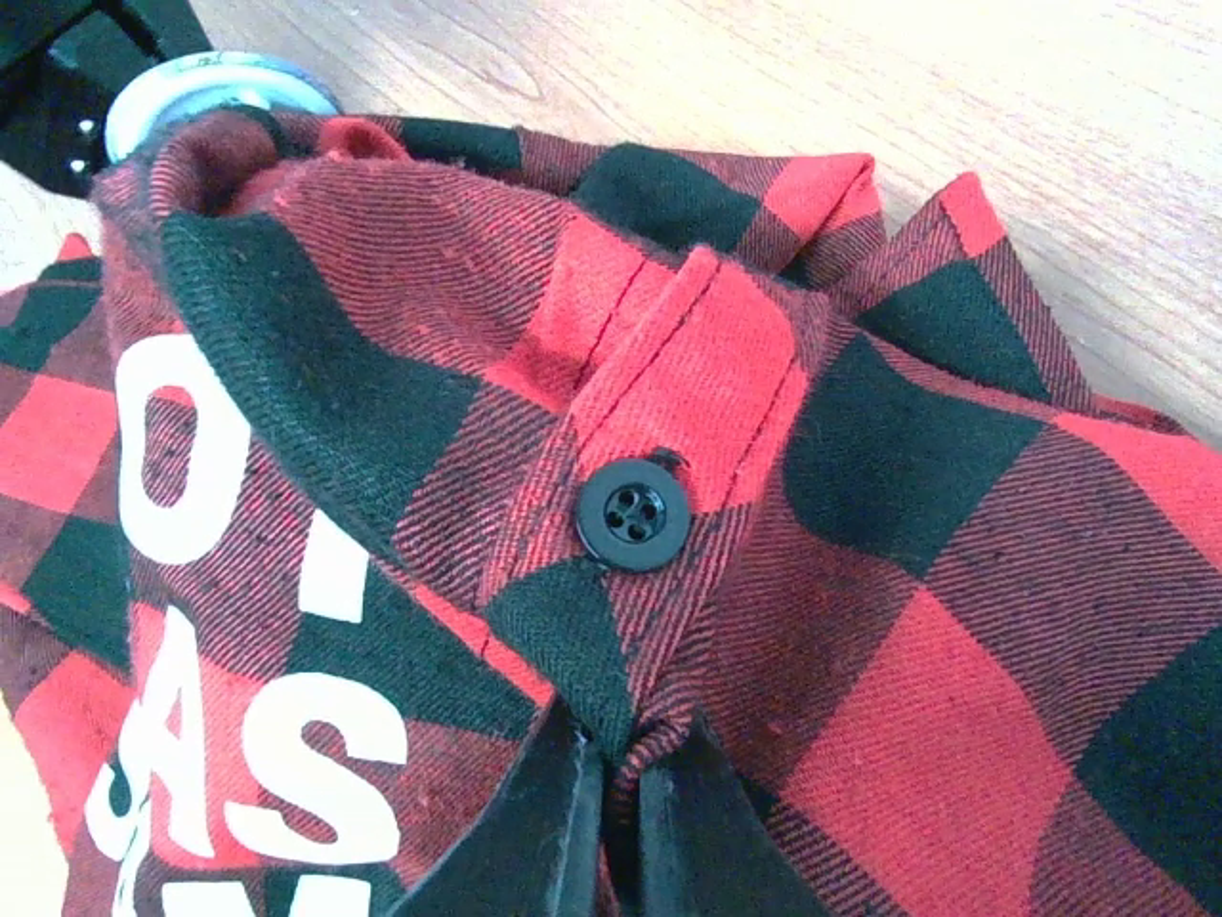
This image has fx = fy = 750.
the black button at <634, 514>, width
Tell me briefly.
Approximately 0.5 in.
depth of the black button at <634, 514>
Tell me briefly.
It's 3.3 in away.
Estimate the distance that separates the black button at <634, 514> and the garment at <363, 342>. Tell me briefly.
It comes to 1.8 in.
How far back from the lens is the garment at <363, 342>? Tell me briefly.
The camera is 4.1 in from the garment at <363, 342>.
